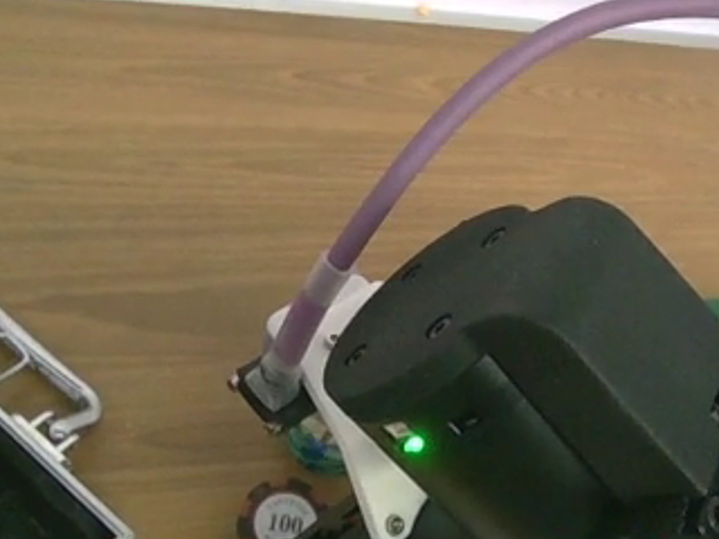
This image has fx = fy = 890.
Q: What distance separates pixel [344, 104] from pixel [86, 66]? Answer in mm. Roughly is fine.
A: The distance from pixel [344, 104] to pixel [86, 66] is 151 mm.
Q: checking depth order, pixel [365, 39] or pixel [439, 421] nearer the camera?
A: When pixel [365, 39] and pixel [439, 421] are compared by distance to the camera, the closer is pixel [439, 421].
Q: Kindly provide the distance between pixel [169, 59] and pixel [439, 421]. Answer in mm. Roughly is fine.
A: The vector from pixel [169, 59] to pixel [439, 421] has a length of 420 mm.
